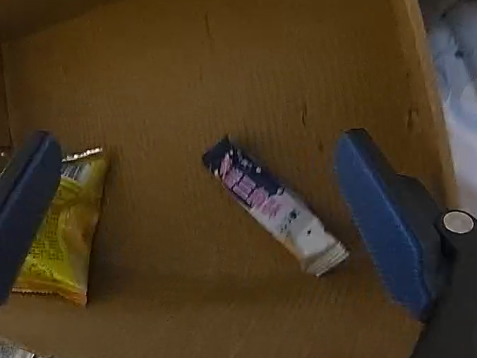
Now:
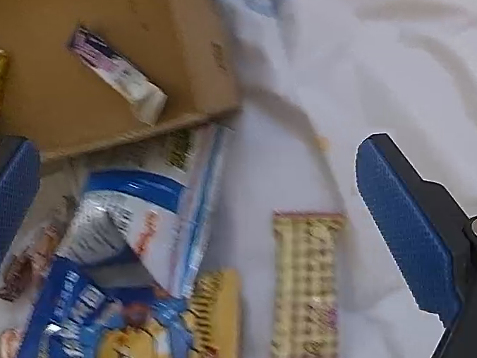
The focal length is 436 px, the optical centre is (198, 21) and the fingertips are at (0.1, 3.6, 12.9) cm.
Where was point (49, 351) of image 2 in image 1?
out of view
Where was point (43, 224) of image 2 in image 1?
out of view
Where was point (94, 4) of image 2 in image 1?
[244, 102]
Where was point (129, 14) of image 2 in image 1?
[298, 125]
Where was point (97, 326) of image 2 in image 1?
out of view
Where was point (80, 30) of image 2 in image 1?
[227, 149]
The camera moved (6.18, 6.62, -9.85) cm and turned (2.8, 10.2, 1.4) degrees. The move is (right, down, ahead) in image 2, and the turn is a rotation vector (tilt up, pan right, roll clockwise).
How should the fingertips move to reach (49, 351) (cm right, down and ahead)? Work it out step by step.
In image 1: out of view, so can't triangulate
Depth ≈ 16.7 cm
Right of the camera ≈ -7.7 cm
Down from the camera ≈ 17.0 cm
Offset = (right, down, depth) − fingertips = (-7.7, 17.0, 16.7) − (0.1, 3.6, 12.9) = (-7.8, 13.4, 3.8) cm
Would the fingertips close on that exact spot? no
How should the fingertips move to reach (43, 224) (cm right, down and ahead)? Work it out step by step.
In image 1: out of view, so can't triangulate
Depth ≈ 25.4 cm
Right of the camera ≈ -10.3 cm
Down from the camera ≈ 13.4 cm
Offset = (right, down, depth) − fingertips = (-10.3, 13.4, 25.4) − (0.1, 3.6, 12.9) = (-10.4, 9.8, 12.5) cm
Would the fingertips close on that exact spot? no
